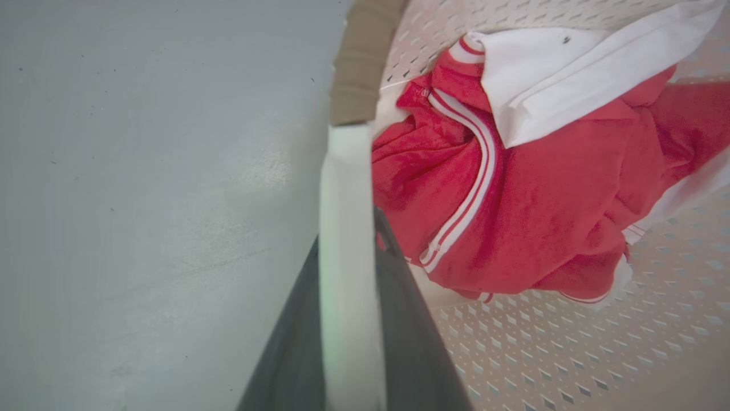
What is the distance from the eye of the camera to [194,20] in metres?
0.203

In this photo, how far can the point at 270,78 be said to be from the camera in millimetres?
224

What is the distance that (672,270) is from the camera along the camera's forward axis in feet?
0.711

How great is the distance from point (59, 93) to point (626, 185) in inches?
16.82

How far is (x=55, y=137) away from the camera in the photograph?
0.675 feet

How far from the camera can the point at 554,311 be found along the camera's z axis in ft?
0.748

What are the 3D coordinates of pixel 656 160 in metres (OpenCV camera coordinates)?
(0.213, -0.027, 0.192)

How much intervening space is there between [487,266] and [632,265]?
0.148 meters

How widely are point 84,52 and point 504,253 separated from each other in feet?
1.115

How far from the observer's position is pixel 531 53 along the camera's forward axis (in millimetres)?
175

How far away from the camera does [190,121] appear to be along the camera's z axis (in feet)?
0.719

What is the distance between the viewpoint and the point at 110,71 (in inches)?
7.96

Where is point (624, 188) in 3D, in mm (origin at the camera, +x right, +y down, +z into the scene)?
(188, -7, 193)

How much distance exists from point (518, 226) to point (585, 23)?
13.8 centimetres

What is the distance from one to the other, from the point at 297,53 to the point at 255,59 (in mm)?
33

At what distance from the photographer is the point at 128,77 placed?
0.674 ft

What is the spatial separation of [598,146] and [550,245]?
7.4cm

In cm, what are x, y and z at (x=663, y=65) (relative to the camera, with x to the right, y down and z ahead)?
(19.7, -8.7, 17.0)
